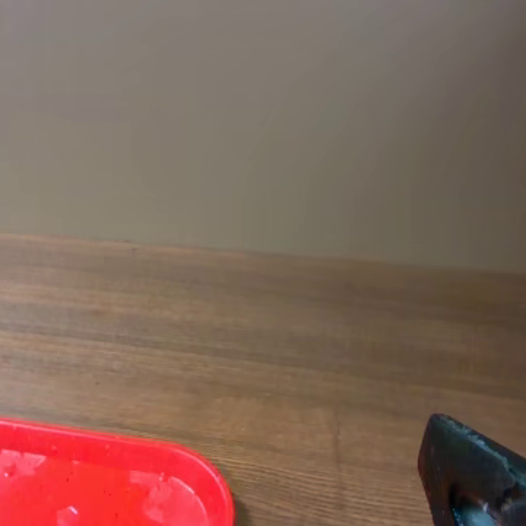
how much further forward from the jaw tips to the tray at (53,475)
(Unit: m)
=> 0.143 m or so.
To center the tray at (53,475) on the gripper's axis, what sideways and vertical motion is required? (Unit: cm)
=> It's 8.9 cm left and 17.6 cm down.
